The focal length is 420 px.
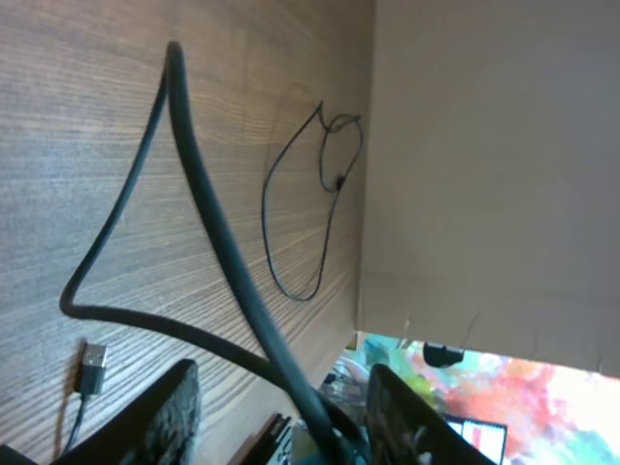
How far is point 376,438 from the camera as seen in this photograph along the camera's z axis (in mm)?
86

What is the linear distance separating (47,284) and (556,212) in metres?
0.779

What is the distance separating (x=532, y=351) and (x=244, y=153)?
69.1 centimetres

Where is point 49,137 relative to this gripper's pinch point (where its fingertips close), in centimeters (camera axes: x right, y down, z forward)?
(-12.8, -8.3, 11.3)

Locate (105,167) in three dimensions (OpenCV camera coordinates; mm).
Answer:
(-122, -39, 243)

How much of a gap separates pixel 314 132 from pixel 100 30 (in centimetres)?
34.6

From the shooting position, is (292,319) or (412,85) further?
(412,85)

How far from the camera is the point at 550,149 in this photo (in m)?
0.731

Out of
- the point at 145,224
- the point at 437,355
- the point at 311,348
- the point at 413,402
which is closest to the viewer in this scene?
the point at 413,402

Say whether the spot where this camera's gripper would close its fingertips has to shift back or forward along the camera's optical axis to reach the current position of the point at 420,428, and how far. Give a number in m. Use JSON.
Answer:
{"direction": "back", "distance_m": 0.030}

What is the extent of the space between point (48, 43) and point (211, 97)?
142 mm

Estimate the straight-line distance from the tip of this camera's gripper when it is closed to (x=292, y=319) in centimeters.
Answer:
46.7

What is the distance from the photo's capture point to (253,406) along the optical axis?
472 millimetres

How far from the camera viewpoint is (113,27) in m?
0.238

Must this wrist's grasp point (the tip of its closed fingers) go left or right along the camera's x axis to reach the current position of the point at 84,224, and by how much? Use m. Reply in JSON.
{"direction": "left", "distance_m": 0.124}

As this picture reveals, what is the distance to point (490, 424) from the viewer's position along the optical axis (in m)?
2.450

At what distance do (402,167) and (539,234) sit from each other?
26.9cm

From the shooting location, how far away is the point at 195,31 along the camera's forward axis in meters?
0.308

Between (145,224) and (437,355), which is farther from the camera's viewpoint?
(437,355)

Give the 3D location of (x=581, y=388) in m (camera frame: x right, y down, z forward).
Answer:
(1.487, 0.853, 2.347)

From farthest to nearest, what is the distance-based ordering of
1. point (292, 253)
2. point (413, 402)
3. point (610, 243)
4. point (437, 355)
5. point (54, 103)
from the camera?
point (437, 355), point (610, 243), point (292, 253), point (54, 103), point (413, 402)

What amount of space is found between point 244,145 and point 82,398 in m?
0.246

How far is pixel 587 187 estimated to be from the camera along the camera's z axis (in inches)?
28.51

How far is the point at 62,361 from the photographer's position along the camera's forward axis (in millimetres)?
229

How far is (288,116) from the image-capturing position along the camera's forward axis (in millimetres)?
473

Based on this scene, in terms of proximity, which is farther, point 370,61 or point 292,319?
point 370,61

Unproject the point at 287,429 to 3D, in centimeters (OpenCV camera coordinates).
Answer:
(-2.9, 24.7, 52.2)
